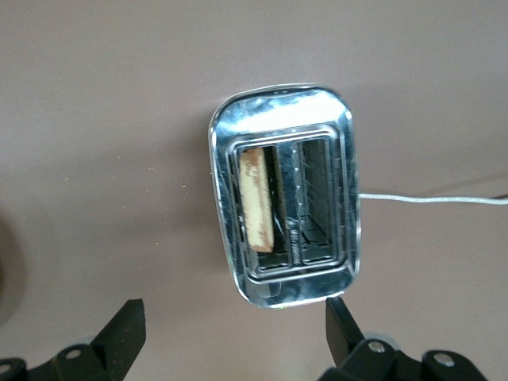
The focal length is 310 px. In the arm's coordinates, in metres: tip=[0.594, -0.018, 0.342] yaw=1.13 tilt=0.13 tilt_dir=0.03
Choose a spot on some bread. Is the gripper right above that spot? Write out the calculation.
Bread: pixel (255, 198)
Where the gripper would land: (234, 213)
Offset right in the picture ≈ 0.022 m
Offset up in the picture ≈ 0.014 m
Picture right, in the arm's axes = (cos(yaw), sin(yaw)) = (cos(1.13), sin(1.13)) = (0.427, 0.904)
Picture up, in the arm's axes = (-sin(yaw), cos(yaw)) = (-0.904, 0.427)
Move = offset right · picture right + offset up · picture up = 0.022 · (0.427, 0.904) + 0.014 · (-0.904, 0.427) = (-0.003, 0.026) m
Target = tip + move = (0.594, -0.018) + (-0.003, 0.026) = (0.591, 0.008) m
Distance to move = √((-0.003)² + 0.026²) = 0.026 m
Lined up (within 0.02 m)? 0.026 ≥ 0.02, so no
